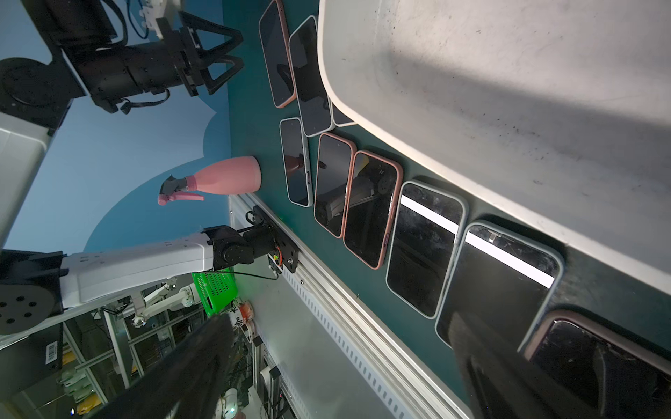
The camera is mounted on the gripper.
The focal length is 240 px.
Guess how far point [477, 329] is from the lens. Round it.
around 8 cm

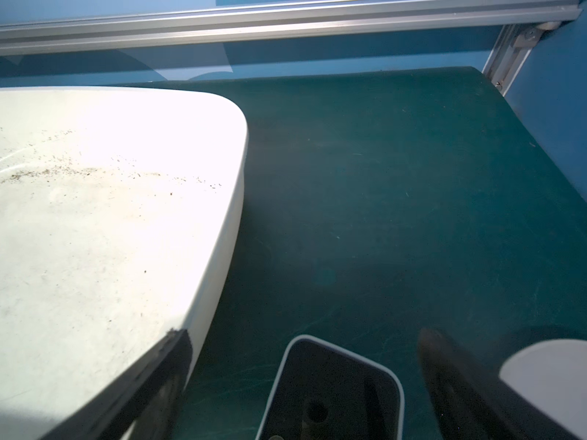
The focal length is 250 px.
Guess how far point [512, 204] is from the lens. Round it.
around 24 cm

